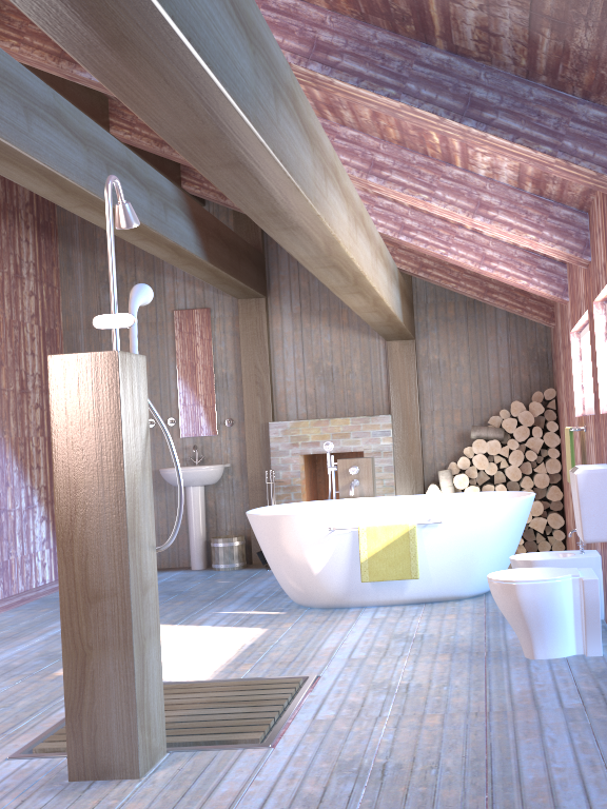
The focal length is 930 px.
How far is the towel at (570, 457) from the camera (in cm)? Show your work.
Edge pixels: (566, 427), (569, 482)
Real span ≈ 35.3 cm
Span in the image = √((569 - 566)² + (482 - 427)²) = 55 px
Depth = focal length · real span / span in the image = 930 · 35.3 / 55 = 596.9 cm
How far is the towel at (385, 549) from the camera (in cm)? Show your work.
Edge pixels: (359, 552), (417, 552)
Real span ≈ 36.7 cm
Span in the image = 417 - 359 = 58 px
Depth = focal length · real span / span in the image = 930 · 36.7 / 58 = 588.5 cm
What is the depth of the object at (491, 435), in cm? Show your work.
Edge pixels: (470, 432), (507, 435)
Real span ≈ 32.5 cm
Span in the image = √((507 - 470)² + (435 - 432)²) = 37 px
Depth = focal length · real span / span in the image = 930 · 32.5 / 37 = 816.9 cm
